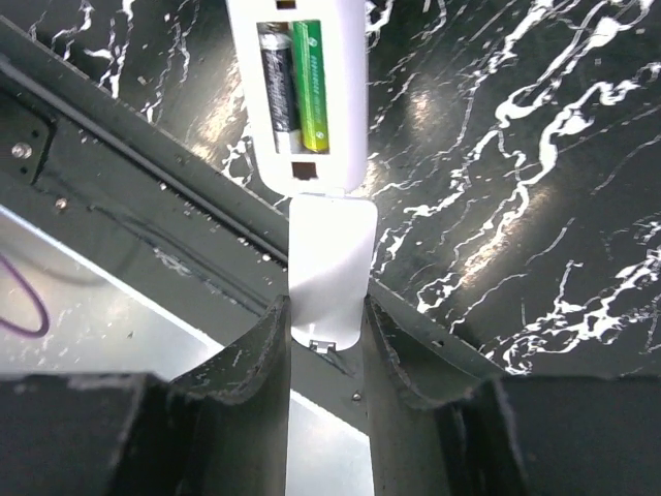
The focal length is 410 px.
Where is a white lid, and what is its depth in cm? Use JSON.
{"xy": [332, 229], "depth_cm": 12.7}
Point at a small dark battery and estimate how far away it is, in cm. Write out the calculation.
Position in the image: (274, 43)
Edge pixels: (274, 25), (287, 152)
Size in the image = √((287 - 274)² + (152 - 25)²) = 128 px
Actual size ≈ 4.2 cm
Depth = focal length · actual size / size in the image = 410 · 4.2 / 128 = 13.5 cm
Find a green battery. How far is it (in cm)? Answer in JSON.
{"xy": [306, 31], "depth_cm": 12.4}
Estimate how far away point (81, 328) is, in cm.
44.9
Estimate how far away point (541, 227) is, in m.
0.338
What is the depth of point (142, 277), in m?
0.407
